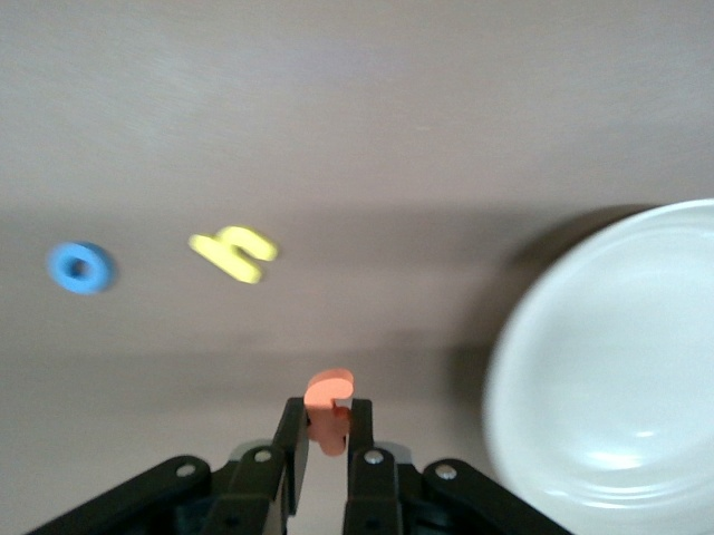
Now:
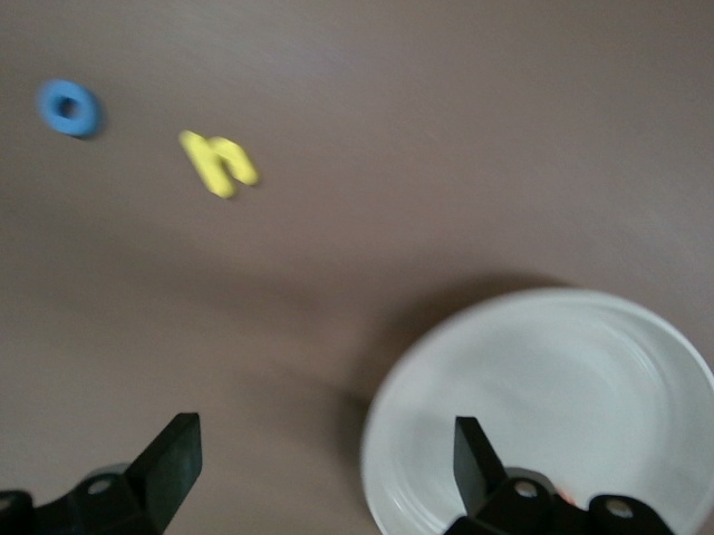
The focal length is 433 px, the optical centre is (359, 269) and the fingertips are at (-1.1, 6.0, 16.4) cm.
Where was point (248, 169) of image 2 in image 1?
[265, 244]
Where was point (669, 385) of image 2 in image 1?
out of view
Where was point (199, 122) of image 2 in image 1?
[201, 223]
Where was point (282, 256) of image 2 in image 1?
[334, 309]
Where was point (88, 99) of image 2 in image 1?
[93, 250]
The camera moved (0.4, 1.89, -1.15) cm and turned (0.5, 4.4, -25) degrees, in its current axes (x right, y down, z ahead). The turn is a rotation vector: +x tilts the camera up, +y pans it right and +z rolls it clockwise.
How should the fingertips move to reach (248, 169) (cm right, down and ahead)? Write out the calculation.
In image 1: (265, 244)
Lens distortion: small
Without the rotation = (265, 244) rotated by (-0.5, -4.4, 25) degrees = (250, 202)
Shift in y = 202 − 169 = 33 px
Pixels from centre = 202 − 269 = -67 px
Depth = (focal length × move down − pixels from centre × move ahead) ÷ shift = (433 × 1.89 − (-67) × (-1.15)) ÷ 33 = (818.37 − 77.05) ÷ 33 = 741.32 ÷ 33 = 22.5 cm
Right of the camera = (x − centre x) × depth ÷ focal length = (248 − 359) × 22.5 ÷ 433 = -5.8 cm
Down from the camera = (y − centre y) × depth ÷ focal length = (169 − 269) × 22.5 ÷ 433 = -5.2 cm
From the fingertips = (right, down, depth) − fingertips = (-5.8, -5.2, 22.5) − (-1.1, 6.0, 16.4) = (-4.7, -11.2, 6.1) cm
Would closing now pinch that exact spot? no
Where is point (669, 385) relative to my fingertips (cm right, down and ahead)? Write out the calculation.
In image 1: out of view, so can't triangulate
Estimated depth ≈ 23.7 cm
Right of the camera ≈ 17.2 cm
Down from the camera ≈ 6.4 cm
From the fingertips = (right, down, depth) − fingertips = (17.2, 6.4, 23.7) − (-1.1, 6.0, 16.4) = (18.3, 0.4, 7.3) cm
Would closing now pinch that exact spot? no
